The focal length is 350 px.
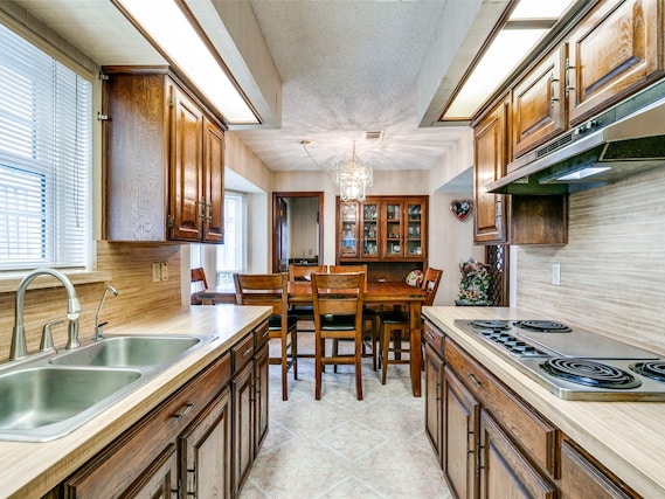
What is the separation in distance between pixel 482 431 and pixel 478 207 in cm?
136

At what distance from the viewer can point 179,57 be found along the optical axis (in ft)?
5.33

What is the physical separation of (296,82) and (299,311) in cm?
211

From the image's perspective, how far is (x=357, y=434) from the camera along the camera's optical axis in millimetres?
2395

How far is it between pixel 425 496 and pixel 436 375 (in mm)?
596

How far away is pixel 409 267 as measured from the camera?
568 cm

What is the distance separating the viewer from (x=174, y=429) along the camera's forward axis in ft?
3.46

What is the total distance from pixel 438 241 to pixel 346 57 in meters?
3.57

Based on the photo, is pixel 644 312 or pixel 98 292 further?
pixel 98 292

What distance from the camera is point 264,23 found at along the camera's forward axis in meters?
1.95

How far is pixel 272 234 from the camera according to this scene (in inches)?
212

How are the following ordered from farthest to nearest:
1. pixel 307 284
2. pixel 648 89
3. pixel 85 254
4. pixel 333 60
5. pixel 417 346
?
pixel 307 284 > pixel 417 346 > pixel 333 60 > pixel 85 254 > pixel 648 89

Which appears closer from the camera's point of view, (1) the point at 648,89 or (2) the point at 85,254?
(1) the point at 648,89

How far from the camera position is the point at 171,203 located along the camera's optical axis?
67.6 inches

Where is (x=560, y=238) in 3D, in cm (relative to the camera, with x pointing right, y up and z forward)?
(118, 5, 180)

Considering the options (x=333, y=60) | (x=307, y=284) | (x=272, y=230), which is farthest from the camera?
(x=272, y=230)

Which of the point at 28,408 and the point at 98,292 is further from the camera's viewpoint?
the point at 98,292

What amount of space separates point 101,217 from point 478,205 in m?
2.10

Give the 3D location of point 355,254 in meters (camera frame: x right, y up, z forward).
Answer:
(0.37, -0.07, 5.48)

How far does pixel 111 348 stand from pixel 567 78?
6.84ft

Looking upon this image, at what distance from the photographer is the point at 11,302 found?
3.99 feet

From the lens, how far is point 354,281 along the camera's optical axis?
2.75 m

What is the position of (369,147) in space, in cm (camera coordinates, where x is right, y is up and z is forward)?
(46, 125, 431)
